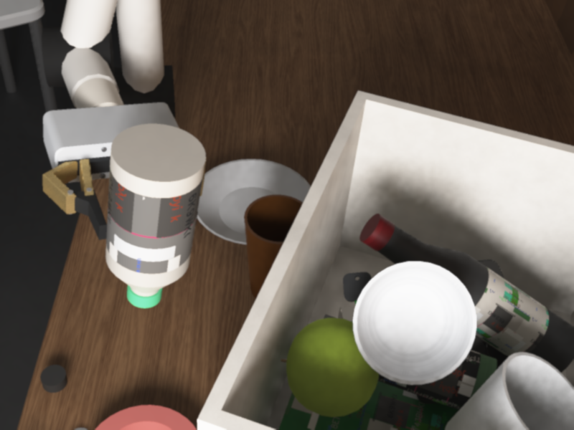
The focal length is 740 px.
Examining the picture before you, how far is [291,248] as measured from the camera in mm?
593

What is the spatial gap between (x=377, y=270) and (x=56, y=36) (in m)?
0.437

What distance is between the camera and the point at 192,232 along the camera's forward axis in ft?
1.928

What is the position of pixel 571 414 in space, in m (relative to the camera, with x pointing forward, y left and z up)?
(0.607, -0.233, -0.164)

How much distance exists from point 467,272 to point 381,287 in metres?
0.101

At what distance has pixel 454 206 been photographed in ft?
2.618

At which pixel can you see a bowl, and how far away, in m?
(415, 322), 0.625 m

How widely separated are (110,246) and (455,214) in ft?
1.285

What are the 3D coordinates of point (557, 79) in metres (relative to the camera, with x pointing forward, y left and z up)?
(1.200, -0.437, 0.220)

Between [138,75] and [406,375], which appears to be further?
[138,75]

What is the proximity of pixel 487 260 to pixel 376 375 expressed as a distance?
24.5 cm

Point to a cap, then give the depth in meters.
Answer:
(54,378), 0.729 meters

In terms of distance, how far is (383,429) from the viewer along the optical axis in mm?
696

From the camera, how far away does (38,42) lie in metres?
1.649

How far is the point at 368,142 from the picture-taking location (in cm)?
78.0

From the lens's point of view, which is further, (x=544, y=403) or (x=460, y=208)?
(x=460, y=208)

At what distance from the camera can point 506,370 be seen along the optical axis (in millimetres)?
611

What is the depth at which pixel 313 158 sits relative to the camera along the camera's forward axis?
101.4 cm

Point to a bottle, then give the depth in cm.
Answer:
(489, 294), 67.5 cm

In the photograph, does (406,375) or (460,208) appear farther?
(460,208)
